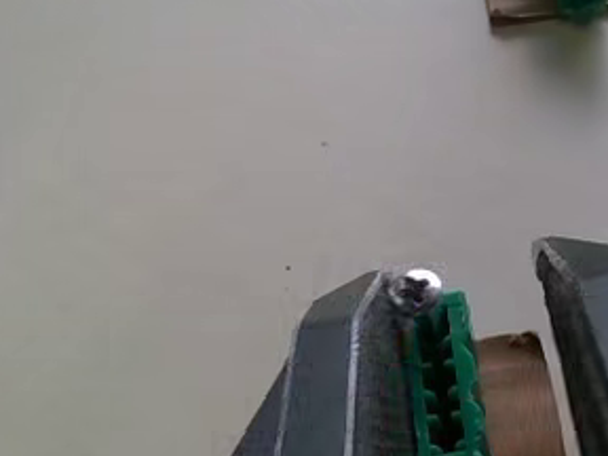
Seen from the camera, the spot at <467, 127> lies at a depth of 130 millimetres.
Between the spot at <7, 364> and the spot at <324, 438>, the one that comes first in depth is the spot at <324, 438>.
The spot at <431, 68> appears at a camera distance of 137 millimetres.
The 3D distance between the spot at <467, 127> and the spot at <7, 364> comes to 79 millimetres.
The range offset of the spot at <454, 203> beyond the spot at <374, 281> is 24 millimetres.
Measured in 3D, the distance from the spot at <431, 68> to the spot at <324, 438> is 84 millimetres.
The spot at <594, 28> sits 135 millimetres from the camera.
